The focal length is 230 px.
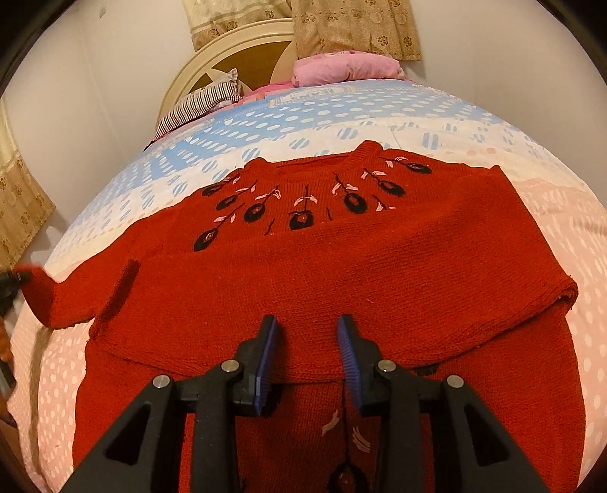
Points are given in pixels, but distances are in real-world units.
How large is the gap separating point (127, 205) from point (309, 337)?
1.472ft

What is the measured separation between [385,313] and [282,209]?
123 millimetres

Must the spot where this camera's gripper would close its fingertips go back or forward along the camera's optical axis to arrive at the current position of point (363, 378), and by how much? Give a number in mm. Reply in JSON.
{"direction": "back", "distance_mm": 56}

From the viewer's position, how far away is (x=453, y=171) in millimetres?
182

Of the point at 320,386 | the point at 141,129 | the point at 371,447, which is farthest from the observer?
the point at 141,129

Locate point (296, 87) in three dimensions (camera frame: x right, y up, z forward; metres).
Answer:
(-0.047, 0.872, 0.950)

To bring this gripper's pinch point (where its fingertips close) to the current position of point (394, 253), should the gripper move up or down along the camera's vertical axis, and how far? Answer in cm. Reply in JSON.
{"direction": "up", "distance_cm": 4.0}

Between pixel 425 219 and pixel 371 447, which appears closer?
pixel 371 447

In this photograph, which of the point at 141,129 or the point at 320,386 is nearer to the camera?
the point at 320,386

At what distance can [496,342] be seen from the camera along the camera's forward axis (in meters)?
0.087

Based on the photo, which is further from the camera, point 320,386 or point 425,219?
point 425,219

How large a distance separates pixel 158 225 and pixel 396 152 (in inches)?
11.59

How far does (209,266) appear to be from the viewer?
16.7 centimetres

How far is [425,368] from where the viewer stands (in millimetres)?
92

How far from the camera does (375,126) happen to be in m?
0.287

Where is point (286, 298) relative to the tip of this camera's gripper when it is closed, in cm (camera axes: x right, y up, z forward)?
(-1.2, 1.4, 0.2)

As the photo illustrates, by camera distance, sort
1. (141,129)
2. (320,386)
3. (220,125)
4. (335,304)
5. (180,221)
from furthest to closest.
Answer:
(141,129) → (220,125) → (180,221) → (335,304) → (320,386)

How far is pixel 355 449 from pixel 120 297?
0.225 metres

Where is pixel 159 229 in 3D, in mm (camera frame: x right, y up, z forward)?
(-177, 35, 239)

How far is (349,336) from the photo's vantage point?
0.096 meters

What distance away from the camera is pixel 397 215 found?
155 millimetres

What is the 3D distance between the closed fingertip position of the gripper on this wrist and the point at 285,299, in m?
0.019

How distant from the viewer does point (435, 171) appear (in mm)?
187

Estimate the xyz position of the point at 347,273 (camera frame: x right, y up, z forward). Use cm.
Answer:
(2.3, -0.9, 13.1)

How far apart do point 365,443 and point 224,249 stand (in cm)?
16.2

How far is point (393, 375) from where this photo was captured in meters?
0.072

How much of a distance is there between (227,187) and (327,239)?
0.162 metres
